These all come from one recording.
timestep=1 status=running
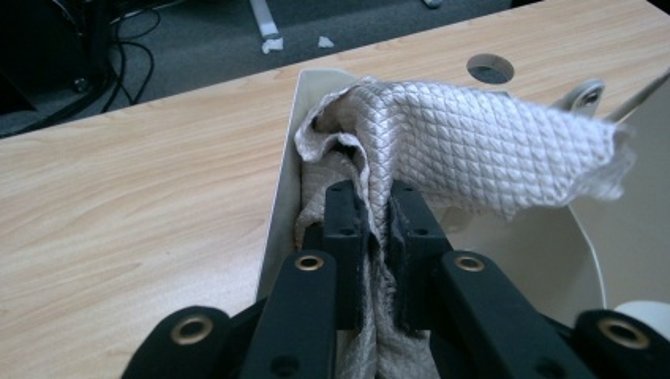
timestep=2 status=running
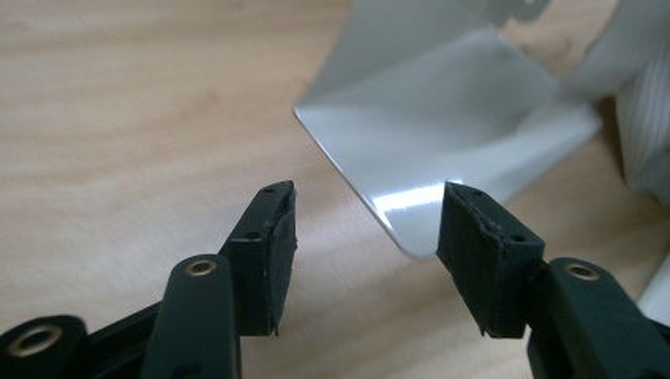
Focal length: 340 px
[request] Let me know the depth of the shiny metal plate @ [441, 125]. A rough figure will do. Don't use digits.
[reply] sixteen centimetres
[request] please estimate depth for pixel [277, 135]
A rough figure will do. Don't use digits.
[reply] fifteen centimetres
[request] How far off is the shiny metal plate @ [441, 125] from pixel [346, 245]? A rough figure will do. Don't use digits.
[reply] eight centimetres
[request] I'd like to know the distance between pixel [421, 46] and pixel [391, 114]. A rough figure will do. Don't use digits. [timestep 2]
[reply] six centimetres
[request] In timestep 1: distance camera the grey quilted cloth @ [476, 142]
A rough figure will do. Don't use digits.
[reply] ten centimetres
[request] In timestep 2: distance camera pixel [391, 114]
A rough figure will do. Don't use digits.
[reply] sixteen centimetres
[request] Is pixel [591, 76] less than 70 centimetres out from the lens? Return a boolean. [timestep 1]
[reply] true
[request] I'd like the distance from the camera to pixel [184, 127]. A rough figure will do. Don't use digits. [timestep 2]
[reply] fourteen centimetres
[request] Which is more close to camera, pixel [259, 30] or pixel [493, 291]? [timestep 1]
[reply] pixel [493, 291]
